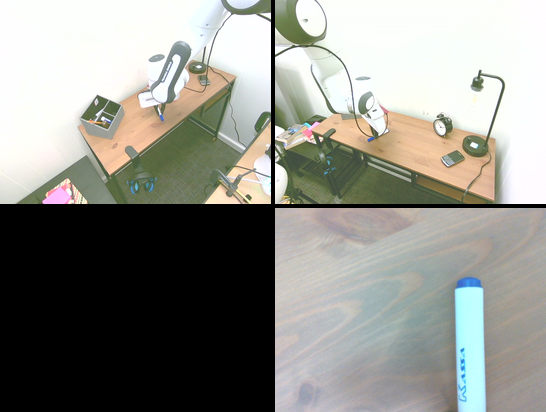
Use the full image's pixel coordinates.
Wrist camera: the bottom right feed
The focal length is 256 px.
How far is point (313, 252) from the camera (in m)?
0.150
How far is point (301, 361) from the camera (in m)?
0.144
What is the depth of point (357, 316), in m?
0.147
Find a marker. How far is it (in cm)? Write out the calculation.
Position in the image: (470, 348)
Opposite edges: (456, 344), (484, 344)
Apparent size = 484 - 456 = 28 px
Physical size ~ 1.4 cm
Distance from the camera = focal length * physical size / apparent size = 256 * 1.4 / 28 = 12.8 cm
